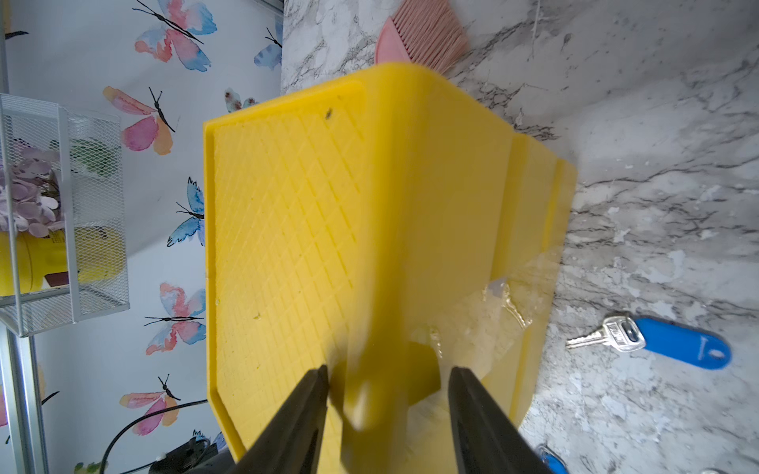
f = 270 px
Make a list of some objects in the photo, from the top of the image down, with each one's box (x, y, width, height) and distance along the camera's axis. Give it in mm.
pink brush: [375, 0, 94, 73]; 305 mm
white mesh shelf rack: [0, 94, 129, 242]; 341 mm
green plant: [50, 139, 70, 38]; 342 mm
silver key: [566, 315, 80, 37]; 204 mm

